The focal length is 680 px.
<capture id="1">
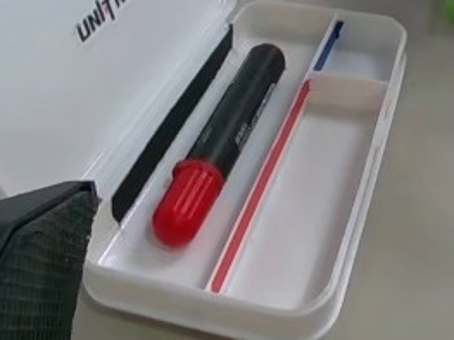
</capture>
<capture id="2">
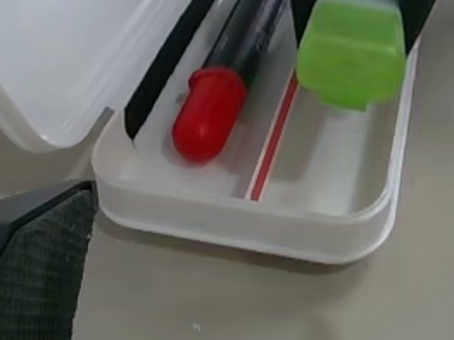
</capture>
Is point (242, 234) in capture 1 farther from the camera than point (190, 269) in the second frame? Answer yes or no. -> yes
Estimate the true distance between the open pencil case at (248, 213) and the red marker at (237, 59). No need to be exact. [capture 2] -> 7 cm
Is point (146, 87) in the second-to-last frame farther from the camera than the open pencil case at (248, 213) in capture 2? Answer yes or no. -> yes
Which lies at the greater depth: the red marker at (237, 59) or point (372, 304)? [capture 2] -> the red marker at (237, 59)
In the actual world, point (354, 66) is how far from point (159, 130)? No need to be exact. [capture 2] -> 7 cm
